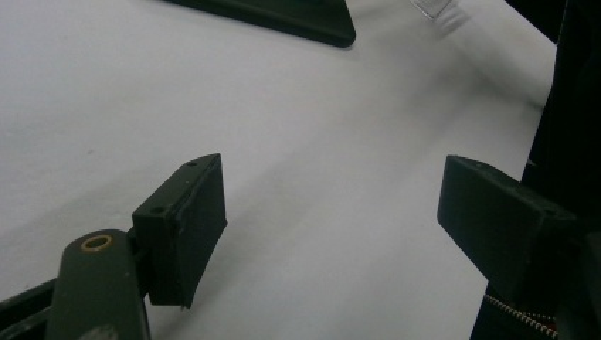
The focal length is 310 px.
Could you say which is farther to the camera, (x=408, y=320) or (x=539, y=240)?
(x=408, y=320)

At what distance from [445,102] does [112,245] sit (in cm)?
27.0

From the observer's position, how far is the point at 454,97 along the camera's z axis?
0.900 ft

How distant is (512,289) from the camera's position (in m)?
0.071

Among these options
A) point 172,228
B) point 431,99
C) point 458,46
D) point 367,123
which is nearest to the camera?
point 172,228

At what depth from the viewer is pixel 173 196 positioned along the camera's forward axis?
6.9 cm

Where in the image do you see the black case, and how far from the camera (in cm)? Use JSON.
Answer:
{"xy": [298, 17], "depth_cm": 21.9}

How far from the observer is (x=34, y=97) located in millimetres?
131

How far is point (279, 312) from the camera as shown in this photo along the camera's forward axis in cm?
13.0

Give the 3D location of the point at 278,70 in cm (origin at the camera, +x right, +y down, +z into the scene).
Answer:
(-1.4, -6.5, 19.9)

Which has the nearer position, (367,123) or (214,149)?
(214,149)

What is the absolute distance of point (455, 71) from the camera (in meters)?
0.298

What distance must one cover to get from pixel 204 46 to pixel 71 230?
122 millimetres

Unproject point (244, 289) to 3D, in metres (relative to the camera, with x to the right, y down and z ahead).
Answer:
(-0.023, 0.050, 0.128)

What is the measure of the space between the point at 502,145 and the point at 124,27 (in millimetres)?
298

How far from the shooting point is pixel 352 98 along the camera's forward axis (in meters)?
0.215

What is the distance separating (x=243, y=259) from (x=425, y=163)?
145mm

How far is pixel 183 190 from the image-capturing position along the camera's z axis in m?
0.072
